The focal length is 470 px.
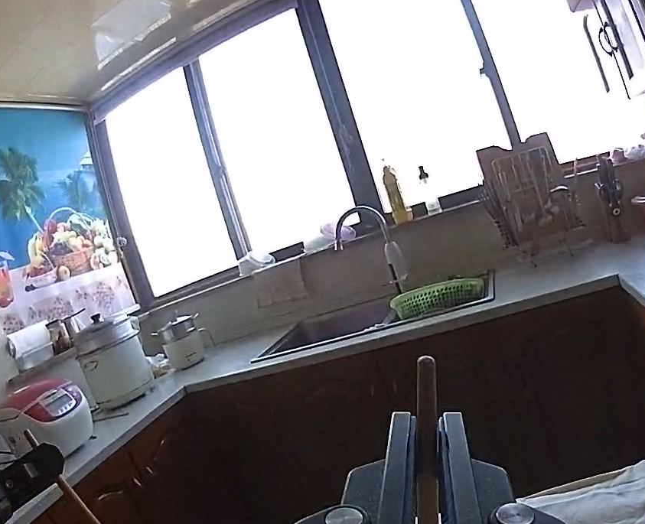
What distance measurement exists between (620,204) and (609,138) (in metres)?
0.420

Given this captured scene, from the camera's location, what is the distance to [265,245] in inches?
86.67

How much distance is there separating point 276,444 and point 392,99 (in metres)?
1.411

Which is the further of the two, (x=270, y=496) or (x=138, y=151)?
(x=138, y=151)

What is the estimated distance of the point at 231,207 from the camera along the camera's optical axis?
221.0 centimetres

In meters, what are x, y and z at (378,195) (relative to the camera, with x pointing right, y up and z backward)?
(0.227, 0.278, -1.946)

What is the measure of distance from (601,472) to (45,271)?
2.303m

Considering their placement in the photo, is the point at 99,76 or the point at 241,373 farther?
the point at 99,76

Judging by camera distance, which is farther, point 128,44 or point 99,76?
point 99,76

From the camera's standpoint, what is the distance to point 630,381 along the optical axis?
1046 mm

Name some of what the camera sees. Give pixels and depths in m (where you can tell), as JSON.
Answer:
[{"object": "green basket", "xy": [438, 296], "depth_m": 1.313}, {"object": "sink", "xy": [366, 319]}]

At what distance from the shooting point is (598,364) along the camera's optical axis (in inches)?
42.38

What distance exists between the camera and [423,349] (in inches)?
49.05

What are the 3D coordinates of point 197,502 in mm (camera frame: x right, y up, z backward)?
(-453, -775, -1394)

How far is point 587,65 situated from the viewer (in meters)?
1.559

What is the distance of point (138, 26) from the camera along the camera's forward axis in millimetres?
1882

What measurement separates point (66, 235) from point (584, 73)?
7.866ft

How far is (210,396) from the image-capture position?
1.527 metres
